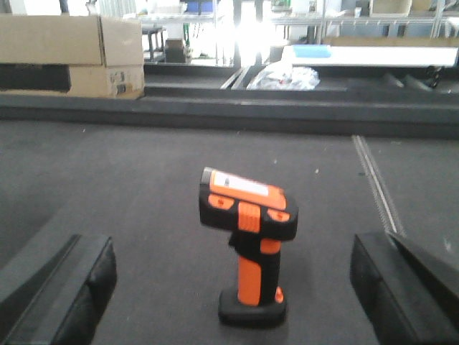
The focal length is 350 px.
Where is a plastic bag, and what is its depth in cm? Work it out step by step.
Location: (280, 75)
Edge pixels: (258, 75), (318, 76)
Span in pixels = √((318 − 258)² + (76 − 75)²) = 60 px
Actual span ≈ 27.3 cm
Depth = focal length × actual span ÷ span in pixels = 350 × 27.3 ÷ 60 = 159.2 cm
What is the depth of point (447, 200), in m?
0.630
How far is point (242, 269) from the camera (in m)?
0.393
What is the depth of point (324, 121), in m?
0.901
